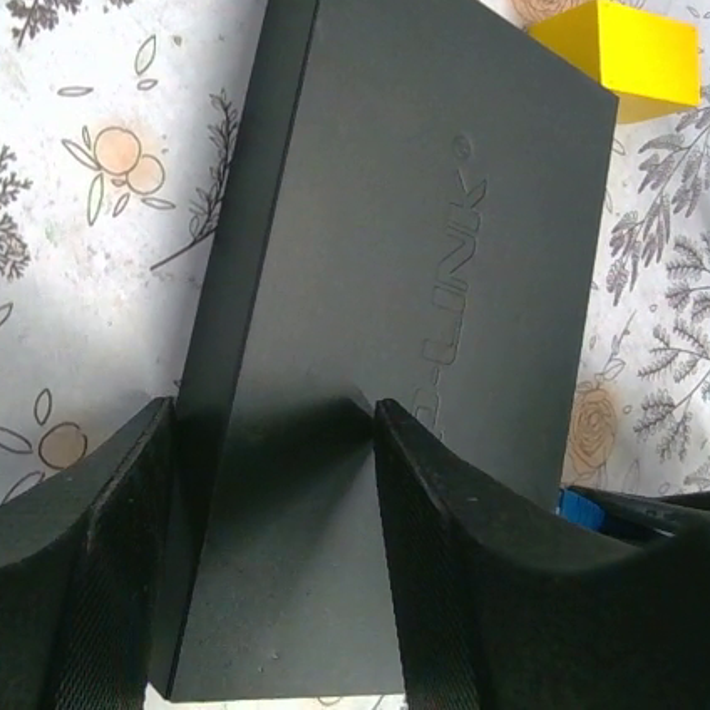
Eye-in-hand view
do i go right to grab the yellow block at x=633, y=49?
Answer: Yes
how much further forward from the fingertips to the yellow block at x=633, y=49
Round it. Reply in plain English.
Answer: The axial distance from the jaws to the yellow block at x=633, y=49 is 11 cm.
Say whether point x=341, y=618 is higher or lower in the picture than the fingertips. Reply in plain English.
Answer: Point x=341, y=618 is lower in the picture.
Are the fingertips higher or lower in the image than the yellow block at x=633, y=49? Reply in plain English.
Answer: The fingertips are lower in the image.
